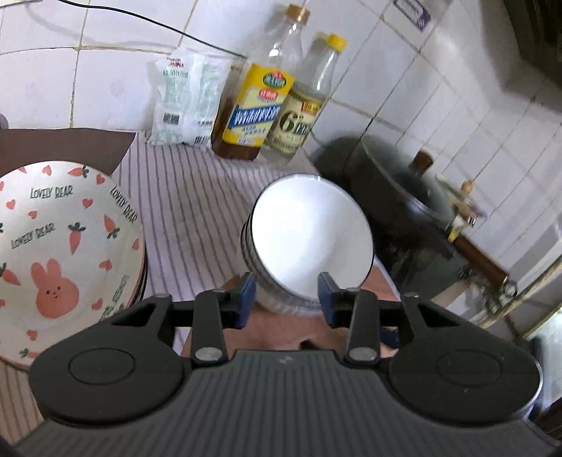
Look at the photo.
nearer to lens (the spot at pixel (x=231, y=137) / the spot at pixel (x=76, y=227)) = the spot at pixel (x=76, y=227)
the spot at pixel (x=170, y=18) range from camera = 25.3 cm
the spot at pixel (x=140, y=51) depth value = 27.0 cm
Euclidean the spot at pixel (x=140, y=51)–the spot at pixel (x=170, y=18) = 6.2 cm
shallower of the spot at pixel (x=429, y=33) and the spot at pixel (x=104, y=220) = the spot at pixel (x=104, y=220)
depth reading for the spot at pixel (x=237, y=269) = 27.8 cm
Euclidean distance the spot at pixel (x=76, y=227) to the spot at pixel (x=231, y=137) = 25.5 cm
